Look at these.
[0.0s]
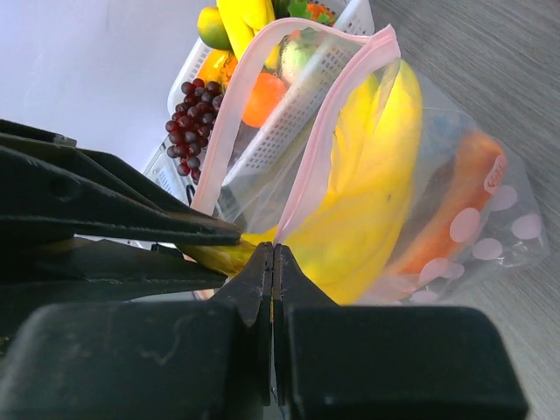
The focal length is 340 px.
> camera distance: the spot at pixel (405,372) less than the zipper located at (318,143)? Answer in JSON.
{"estimate": true}
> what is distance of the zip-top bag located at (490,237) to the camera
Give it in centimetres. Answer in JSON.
{"estimate_cm": 33.1}
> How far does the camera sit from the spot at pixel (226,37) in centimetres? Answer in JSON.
{"estimate_cm": 50.4}
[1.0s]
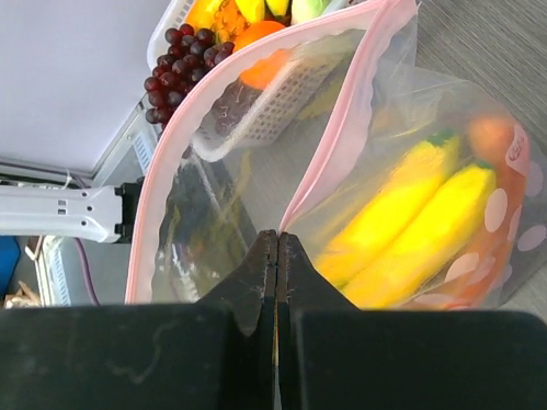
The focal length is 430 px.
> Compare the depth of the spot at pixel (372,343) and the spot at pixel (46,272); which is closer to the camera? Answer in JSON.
{"estimate": "spot at pixel (372,343)"}
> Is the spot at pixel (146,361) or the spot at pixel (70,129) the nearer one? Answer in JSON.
{"estimate": "spot at pixel (146,361)"}
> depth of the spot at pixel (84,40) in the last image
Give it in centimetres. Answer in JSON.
{"estimate_cm": 67.3}
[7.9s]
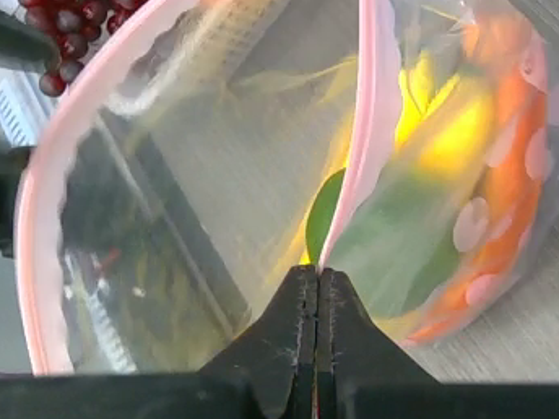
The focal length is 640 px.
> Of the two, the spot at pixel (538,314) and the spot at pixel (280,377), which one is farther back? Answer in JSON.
{"estimate": "spot at pixel (538,314)"}
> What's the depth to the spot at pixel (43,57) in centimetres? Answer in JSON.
{"estimate_cm": 18.1}
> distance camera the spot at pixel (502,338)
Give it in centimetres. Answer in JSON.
{"estimate_cm": 42.1}
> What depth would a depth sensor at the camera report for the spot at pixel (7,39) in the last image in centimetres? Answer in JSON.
{"estimate_cm": 17.3}
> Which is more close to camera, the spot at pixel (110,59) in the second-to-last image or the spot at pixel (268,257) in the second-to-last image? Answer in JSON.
{"estimate": "spot at pixel (268,257) in the second-to-last image"}
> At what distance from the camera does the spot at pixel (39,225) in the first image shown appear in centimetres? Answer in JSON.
{"estimate_cm": 10.5}
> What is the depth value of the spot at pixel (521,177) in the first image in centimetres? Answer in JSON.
{"estimate_cm": 34.6}
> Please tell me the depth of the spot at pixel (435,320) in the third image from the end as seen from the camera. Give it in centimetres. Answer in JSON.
{"estimate_cm": 3.4}
